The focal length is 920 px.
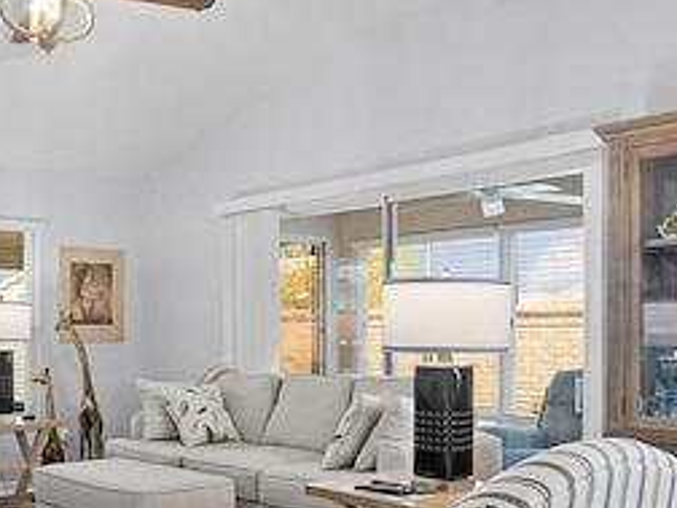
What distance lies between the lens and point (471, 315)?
3213mm

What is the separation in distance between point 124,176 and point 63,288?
1.01 m

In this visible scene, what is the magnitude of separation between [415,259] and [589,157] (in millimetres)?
1667

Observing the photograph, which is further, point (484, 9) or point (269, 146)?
point (269, 146)

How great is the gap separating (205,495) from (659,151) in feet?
7.53

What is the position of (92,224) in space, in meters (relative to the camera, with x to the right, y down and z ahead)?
(-1.84, -0.23, 6.76)

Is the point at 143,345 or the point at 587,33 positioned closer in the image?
the point at 587,33

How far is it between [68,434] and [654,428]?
414cm

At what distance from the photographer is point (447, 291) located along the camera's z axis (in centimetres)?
322

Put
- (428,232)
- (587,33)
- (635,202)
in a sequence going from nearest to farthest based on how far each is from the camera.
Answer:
(635,202)
(587,33)
(428,232)

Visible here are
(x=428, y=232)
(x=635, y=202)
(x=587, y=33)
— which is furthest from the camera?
(x=428, y=232)

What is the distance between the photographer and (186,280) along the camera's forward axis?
6.61 meters

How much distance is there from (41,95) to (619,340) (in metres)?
3.53

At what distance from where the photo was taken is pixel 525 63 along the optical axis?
4.85 m

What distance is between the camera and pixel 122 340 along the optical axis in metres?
6.78

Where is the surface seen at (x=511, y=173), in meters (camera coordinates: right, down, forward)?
(0.82, -0.38, 4.89)

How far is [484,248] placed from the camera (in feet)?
20.0

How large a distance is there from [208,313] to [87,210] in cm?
125

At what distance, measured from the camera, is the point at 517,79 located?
488cm

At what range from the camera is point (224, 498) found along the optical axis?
13.5 ft

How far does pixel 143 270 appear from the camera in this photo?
6978 mm

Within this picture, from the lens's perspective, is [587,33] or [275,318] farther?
[275,318]

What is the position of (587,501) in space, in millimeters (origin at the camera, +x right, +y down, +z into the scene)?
(437, 449, 1735)
